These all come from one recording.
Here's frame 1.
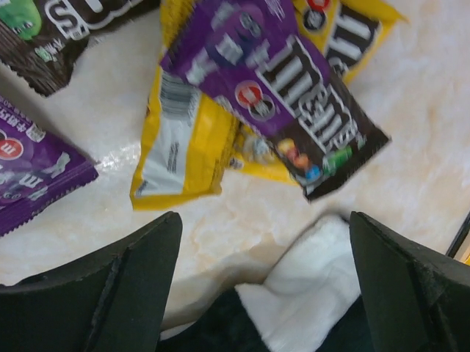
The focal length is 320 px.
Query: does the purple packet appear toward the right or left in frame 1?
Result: left
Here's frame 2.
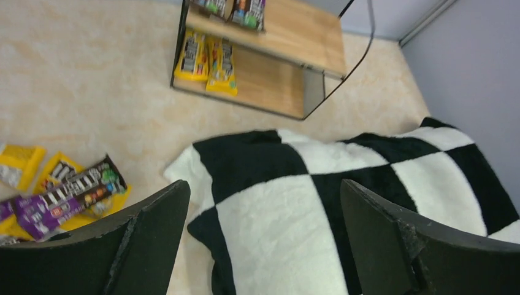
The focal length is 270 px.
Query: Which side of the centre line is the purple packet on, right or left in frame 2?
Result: left
